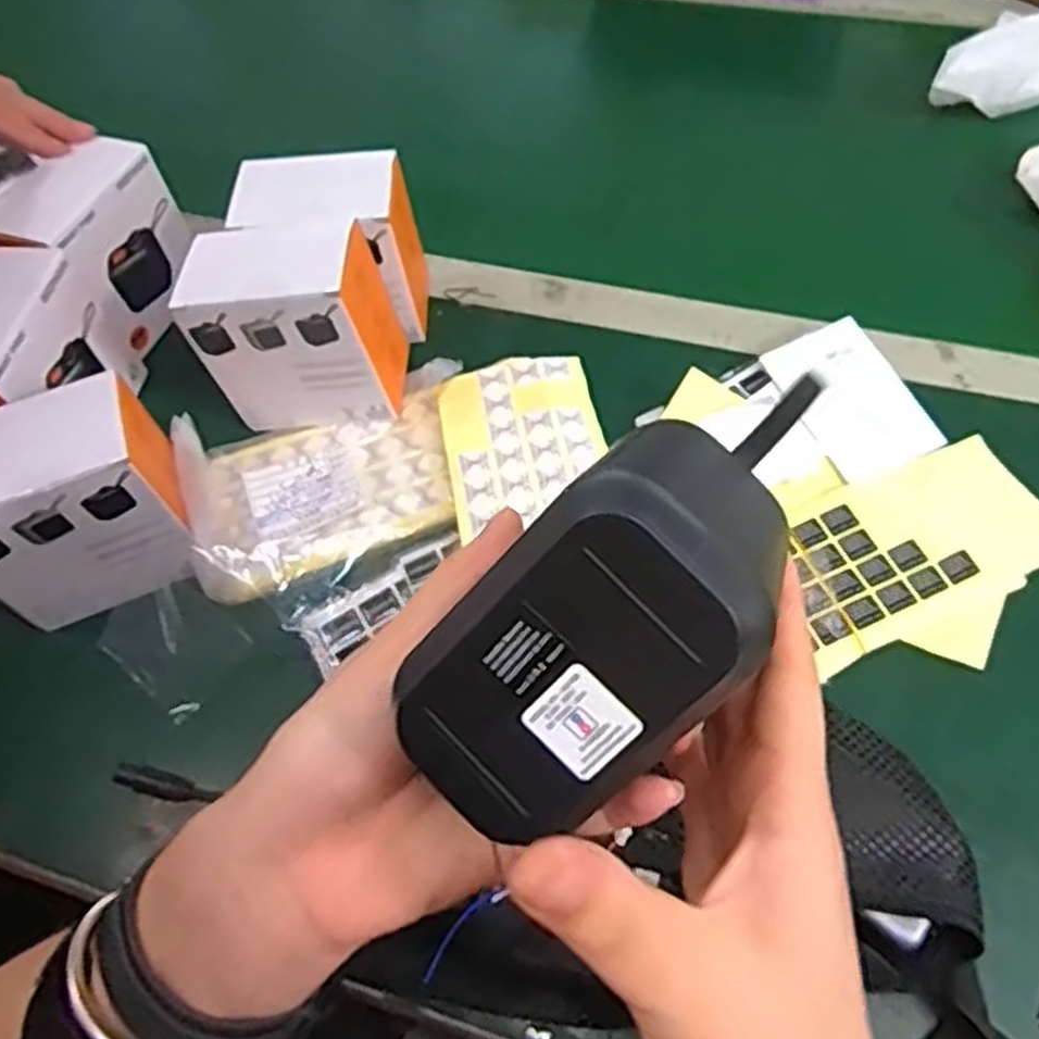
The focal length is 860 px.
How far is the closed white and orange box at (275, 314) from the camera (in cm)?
51.6
